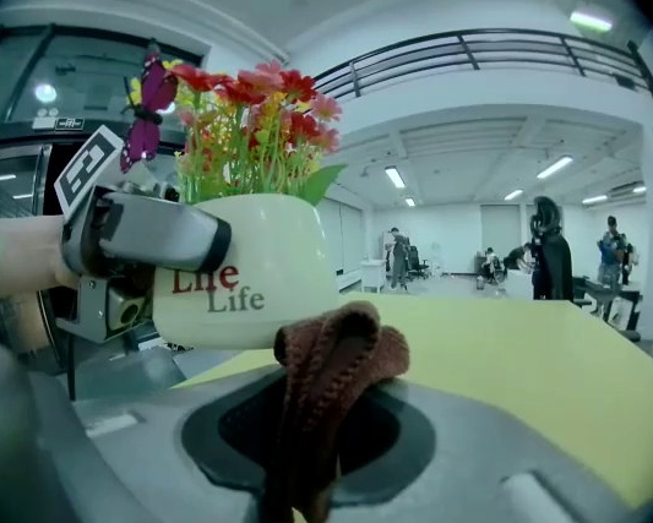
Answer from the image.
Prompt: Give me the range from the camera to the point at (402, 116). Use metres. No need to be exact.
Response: It's about 1.7 m away.

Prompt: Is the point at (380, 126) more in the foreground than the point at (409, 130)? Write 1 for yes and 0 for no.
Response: 1

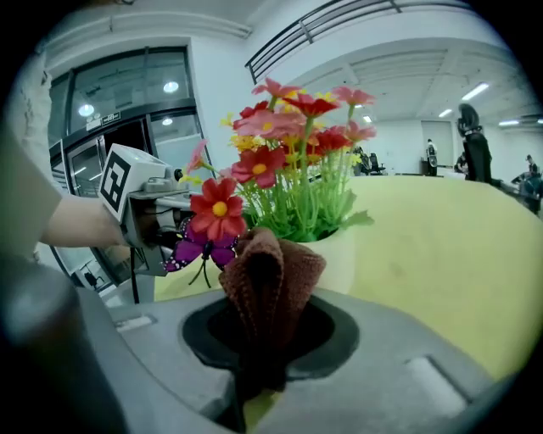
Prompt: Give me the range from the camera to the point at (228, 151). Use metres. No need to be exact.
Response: It's about 2.2 m away.

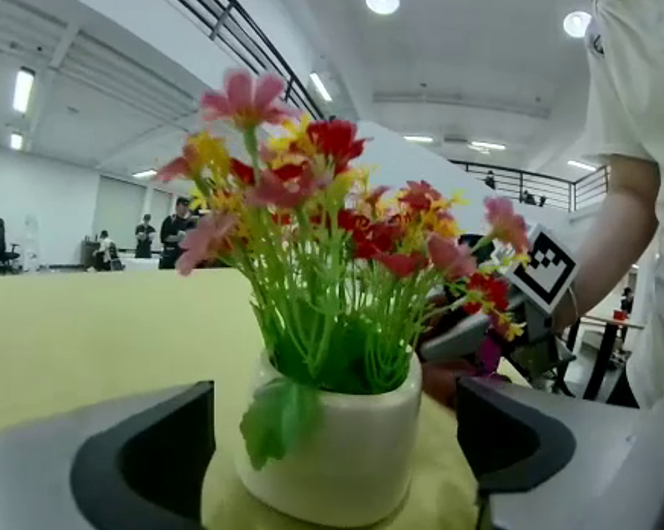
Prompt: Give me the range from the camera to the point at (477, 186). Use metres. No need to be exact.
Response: It's about 3.6 m away.

